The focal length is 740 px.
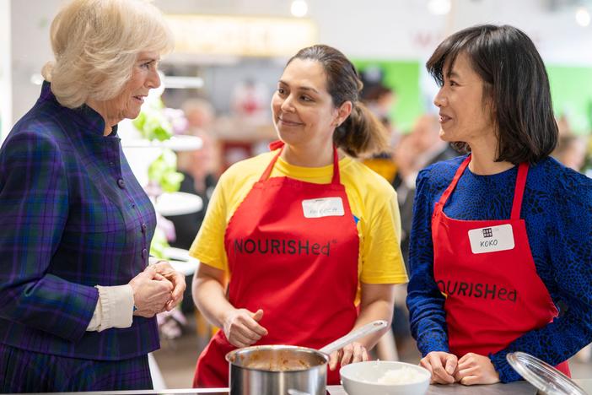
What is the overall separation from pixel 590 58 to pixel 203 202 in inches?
141

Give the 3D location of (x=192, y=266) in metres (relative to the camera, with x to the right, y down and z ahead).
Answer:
(-0.45, 0.30, 3.24)

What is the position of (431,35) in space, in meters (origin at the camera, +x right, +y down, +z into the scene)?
(1.26, -1.50, 6.85)

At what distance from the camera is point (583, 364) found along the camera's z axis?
18.2 ft

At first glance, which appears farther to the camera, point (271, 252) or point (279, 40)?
point (279, 40)

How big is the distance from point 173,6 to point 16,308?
5.28m

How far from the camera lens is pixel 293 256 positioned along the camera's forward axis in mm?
2166

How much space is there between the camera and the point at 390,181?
6145 millimetres

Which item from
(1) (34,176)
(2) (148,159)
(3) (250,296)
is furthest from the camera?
(2) (148,159)

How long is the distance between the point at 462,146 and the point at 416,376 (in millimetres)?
844

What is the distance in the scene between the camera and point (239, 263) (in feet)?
7.22

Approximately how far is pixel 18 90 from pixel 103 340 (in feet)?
8.66

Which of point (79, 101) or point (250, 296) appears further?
point (250, 296)

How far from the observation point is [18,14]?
13.1 feet

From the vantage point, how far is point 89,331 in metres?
1.68

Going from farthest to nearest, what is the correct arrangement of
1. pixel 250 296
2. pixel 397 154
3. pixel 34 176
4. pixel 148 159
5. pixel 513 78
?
pixel 397 154 > pixel 148 159 > pixel 250 296 > pixel 513 78 > pixel 34 176

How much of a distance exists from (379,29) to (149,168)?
401cm

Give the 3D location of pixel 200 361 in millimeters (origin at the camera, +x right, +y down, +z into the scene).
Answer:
(-297, 510, 2295)

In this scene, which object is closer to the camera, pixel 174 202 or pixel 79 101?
pixel 79 101

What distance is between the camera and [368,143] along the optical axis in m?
2.43

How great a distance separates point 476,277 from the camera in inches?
74.5

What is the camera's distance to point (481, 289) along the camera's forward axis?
1.88m

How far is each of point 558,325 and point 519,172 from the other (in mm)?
390
